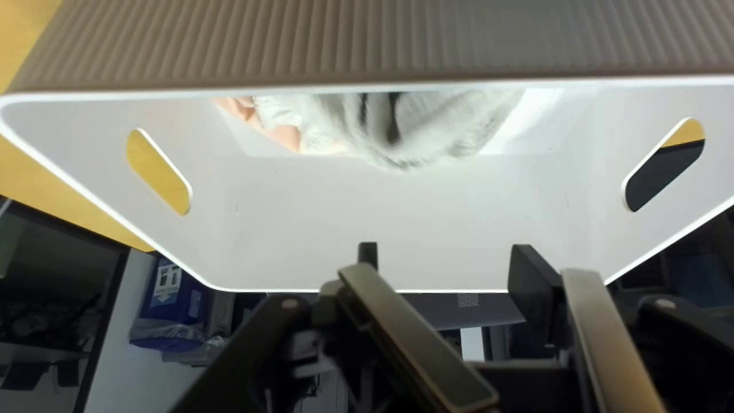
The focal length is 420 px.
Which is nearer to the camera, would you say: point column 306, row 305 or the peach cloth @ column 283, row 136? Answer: point column 306, row 305
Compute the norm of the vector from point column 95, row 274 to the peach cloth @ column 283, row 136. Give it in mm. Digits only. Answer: 4107
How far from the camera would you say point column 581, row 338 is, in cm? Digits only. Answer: 9.6
